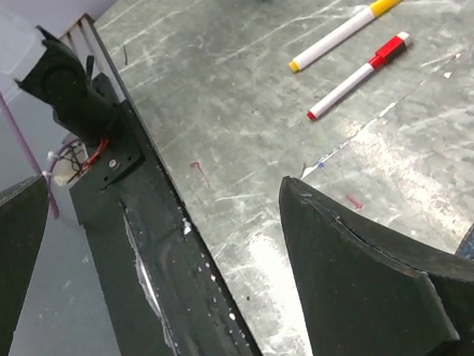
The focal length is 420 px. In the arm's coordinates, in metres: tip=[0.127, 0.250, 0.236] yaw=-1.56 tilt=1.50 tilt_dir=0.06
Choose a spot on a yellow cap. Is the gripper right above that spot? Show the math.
Yellow cap: pixel (379, 8)
Spot straight below the gripper: (356, 310)
Gap right in the picture ≈ 0.087 m
Gap up in the picture ≈ 0.264 m
Picture right, in the arm's axes = (cos(yaw), sin(yaw)) = (cos(-1.56), sin(-1.56)) = (0.011, -1.000)
Picture up, in the arm's axes = (-sin(yaw), cos(yaw)) = (1.000, 0.011)
Move = gap right × picture right + gap up × picture up = 0.087 × (0.011, -1.000) + 0.264 × (1.000, 0.011) = (0.265, -0.084) m
Target = tip + move = (0.127, 0.250) + (0.265, -0.084) = (0.392, 0.166) m
Distance to move = √(0.265² + (-0.084)²) = 0.278 m
Lined up (within 0.02 m)? 0.278 ≥ 0.02, so no
